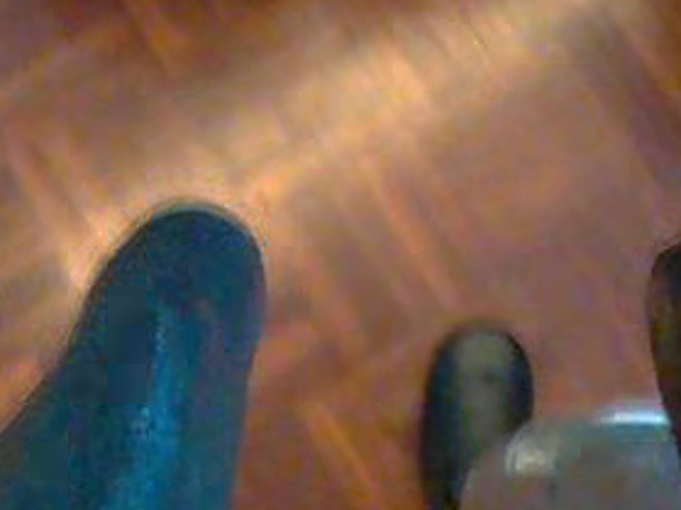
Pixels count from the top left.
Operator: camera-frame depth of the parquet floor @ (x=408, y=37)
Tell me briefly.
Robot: Roughly 68.0 centimeters from the viewpoint.
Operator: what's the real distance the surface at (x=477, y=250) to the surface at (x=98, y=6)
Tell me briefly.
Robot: roughly 31.4 centimeters
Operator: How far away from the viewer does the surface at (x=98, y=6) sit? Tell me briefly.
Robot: Maybe 68.6 centimeters.
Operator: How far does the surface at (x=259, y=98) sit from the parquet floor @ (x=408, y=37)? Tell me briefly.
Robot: It comes to 11.2 centimeters.
